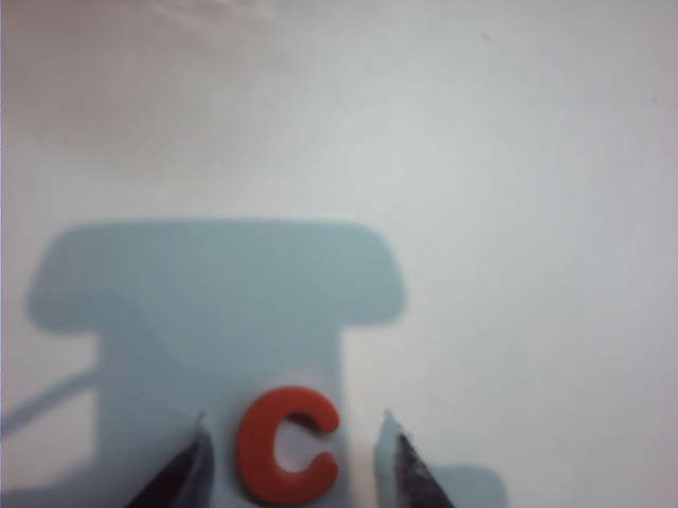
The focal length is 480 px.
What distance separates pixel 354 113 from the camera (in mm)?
124

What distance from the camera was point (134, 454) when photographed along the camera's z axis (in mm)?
102

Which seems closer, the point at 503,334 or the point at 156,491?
the point at 156,491

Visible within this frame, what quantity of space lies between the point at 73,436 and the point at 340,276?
6.6 centimetres

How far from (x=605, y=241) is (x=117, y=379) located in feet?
0.407

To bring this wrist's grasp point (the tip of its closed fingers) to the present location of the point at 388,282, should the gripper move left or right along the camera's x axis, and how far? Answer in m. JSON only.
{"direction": "right", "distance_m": 0.019}

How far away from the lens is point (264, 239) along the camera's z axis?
0.115 meters

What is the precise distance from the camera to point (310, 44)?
0.125 metres

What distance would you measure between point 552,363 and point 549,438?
0.058ft

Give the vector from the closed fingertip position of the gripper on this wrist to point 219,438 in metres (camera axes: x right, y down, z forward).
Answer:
(-0.018, 0.003, 0.009)

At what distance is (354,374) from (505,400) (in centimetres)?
3.7

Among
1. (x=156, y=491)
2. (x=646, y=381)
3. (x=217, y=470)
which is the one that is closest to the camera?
(x=156, y=491)

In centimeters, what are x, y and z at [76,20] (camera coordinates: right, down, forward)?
(-6.5, -5.6, 11.7)

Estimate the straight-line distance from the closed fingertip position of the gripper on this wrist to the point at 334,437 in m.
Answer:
0.014

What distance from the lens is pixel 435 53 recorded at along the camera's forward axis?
0.428 feet

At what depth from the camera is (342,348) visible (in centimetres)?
11.3

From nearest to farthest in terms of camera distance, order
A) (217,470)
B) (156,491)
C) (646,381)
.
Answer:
1. (156,491)
2. (217,470)
3. (646,381)

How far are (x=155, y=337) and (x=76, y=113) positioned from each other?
0.182ft

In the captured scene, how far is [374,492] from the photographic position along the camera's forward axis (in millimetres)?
107

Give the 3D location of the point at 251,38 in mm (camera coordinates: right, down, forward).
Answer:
(-24, -54, 123)

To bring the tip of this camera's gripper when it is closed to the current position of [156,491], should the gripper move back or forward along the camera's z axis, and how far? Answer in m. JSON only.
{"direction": "back", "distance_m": 0.018}

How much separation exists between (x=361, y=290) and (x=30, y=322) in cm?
7.3

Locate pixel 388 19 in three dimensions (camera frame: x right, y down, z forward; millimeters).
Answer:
(12, -63, 130)

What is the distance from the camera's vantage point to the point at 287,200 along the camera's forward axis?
11.7cm

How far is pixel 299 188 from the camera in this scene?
11.8 centimetres

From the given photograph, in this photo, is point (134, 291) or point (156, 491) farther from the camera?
point (134, 291)

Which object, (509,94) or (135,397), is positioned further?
(509,94)
